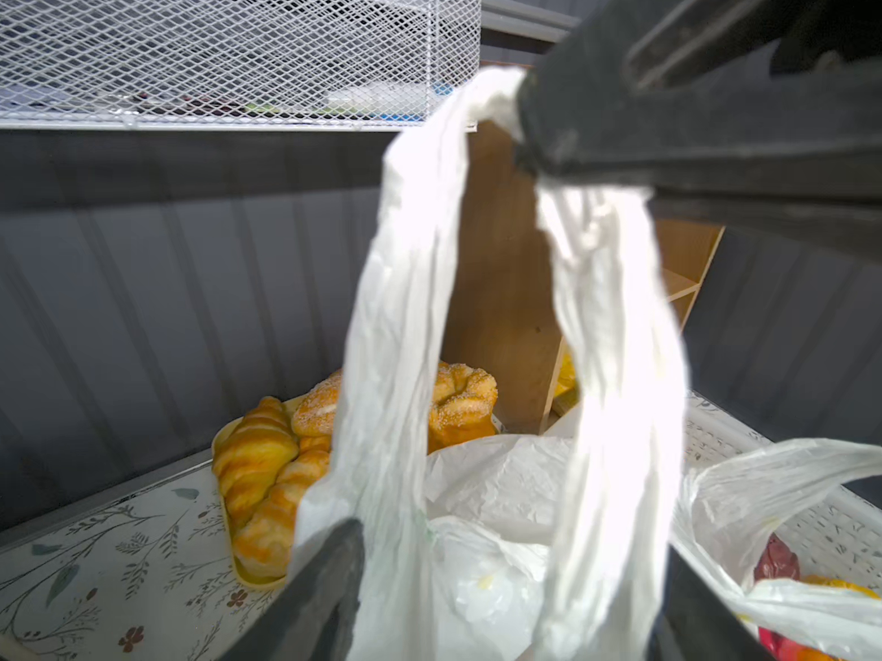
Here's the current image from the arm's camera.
> How do I reposition the tool tip sideways and up or down so it's aimed at the basket near column 65, row 55?
A. 23.0 centimeters to the right and 11.7 centimeters up B. 23.0 centimeters to the right and 11.7 centimeters down C. 23.0 centimeters to the left and 11.7 centimeters up D. 23.0 centimeters to the left and 11.7 centimeters down
C. 23.0 centimeters to the left and 11.7 centimeters up
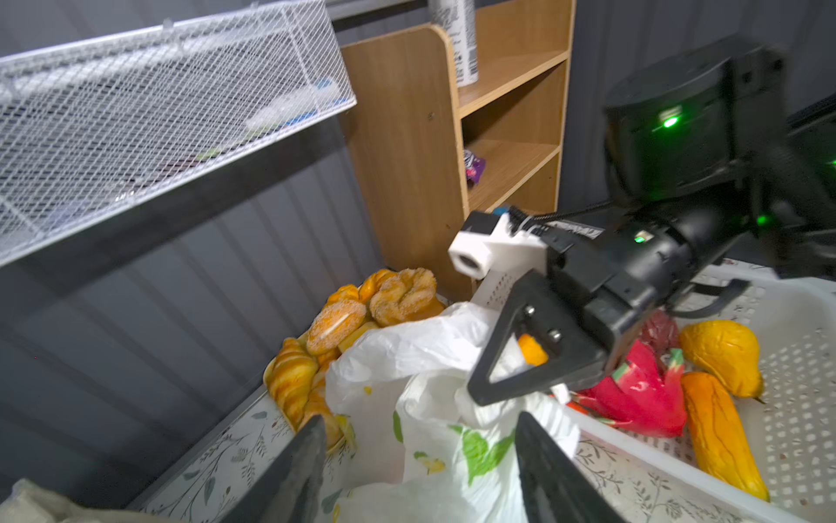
> How do I reposition the tool tip sideways and up or down so it's aimed at the orange toy vegetable near column 721, row 447?
A. 30.0 centimeters to the left and 19.4 centimeters up B. 30.0 centimeters to the right and 19.4 centimeters up C. 30.0 centimeters to the right and 19.4 centimeters down D. 30.0 centimeters to the left and 19.4 centimeters down
C. 30.0 centimeters to the right and 19.4 centimeters down
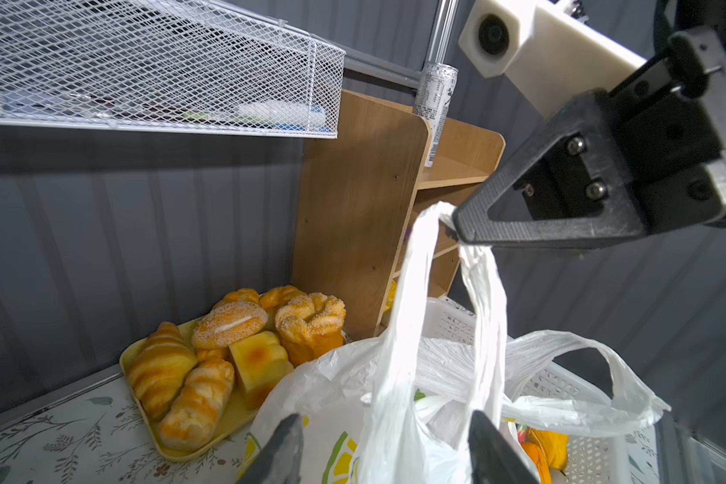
> How do I reposition the tool tip sideways and up or down so it's aimed at the bag near column 364, row 451?
A. 0.6 centimeters to the left and 2.2 centimeters down B. 0.6 centimeters to the left and 2.2 centimeters up
A. 0.6 centimeters to the left and 2.2 centimeters down
